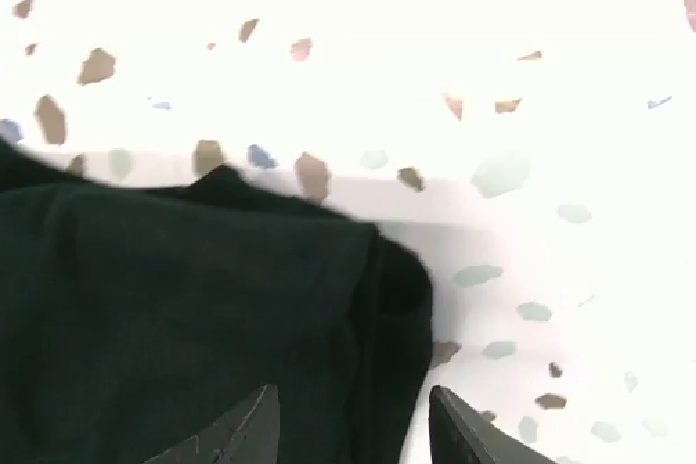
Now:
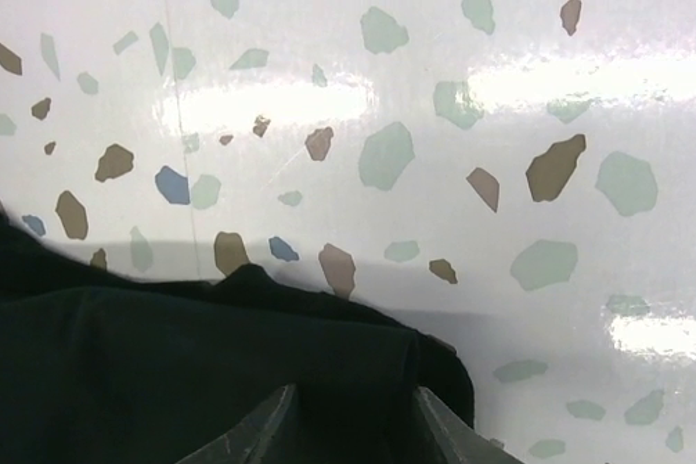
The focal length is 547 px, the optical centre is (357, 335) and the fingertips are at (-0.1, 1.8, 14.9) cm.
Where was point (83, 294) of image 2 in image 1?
[57, 191]
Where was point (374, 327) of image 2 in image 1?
[341, 223]
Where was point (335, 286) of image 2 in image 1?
[308, 193]
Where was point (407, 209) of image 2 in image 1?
[380, 119]
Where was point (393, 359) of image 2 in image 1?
[356, 250]
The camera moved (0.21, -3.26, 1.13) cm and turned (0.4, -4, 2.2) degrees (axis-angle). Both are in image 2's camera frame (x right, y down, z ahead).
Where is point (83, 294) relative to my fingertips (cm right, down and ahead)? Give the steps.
In image 1: (57, 191)
Lens distortion: small
With the camera's turn undone = (57, 191) rotated by (-0.4, 4, -2.2) degrees = (100, 210)
Disparity in y = 210 - 294 = -84 px
Pixels from centre = 210 - 335 = -125 px
Depth = (focal length * move down - pixels from centre * move ahead) / disparity = (547 * (-3.26) - (-125) * 1.13) / (-84) = (-1783.22 - (-141.25)) / (-84) = -1641.97 / (-84) = 19.5 cm
Right of the camera = (x - centre x) * depth / focal length = (83 - 357) * 19.5 / 547 = -9.8 cm
Down from the camera = (y - centre y) * depth / focal length = (294 - 335) * 19.5 / 547 = -1.5 cm
Offset = (right, down, depth) - fingertips = (-9.8, -1.5, 19.5) - (-0.1, 1.8, 14.9) = (-9.7, -3.3, 4.6) cm
Between the fingers? no
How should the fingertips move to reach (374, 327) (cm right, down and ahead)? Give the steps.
In image 1: (341, 223)
Lens distortion: small
With the camera's turn undone = (341, 223) rotated by (-0.4, 4, -2.2) degrees = (375, 227)
Disparity in y = 227 - 327 = -100 px
Pixels from centre = 227 - 335 = -108 px
Depth = (focal length * move down - pixels from centre * move ahead) / disparity = (547 * (-3.26) - (-108) * 1.13) / (-100) = (-1783.22 - (-122.04)) / (-100) = -1661.18 / (-100) = 16.6 cm
Right of the camera = (x - centre x) * depth / focal length = (374 - 357) * 16.6 / 547 = 0.5 cm
Down from the camera = (y - centre y) * depth / focal length = (327 - 335) * 16.6 / 547 = -0.2 cm
Offset = (right, down, depth) - fingertips = (0.5, -0.2, 16.6) - (-0.1, 1.8, 14.9) = (0.6, -2.0, 1.7) cm
Between the fingers? no
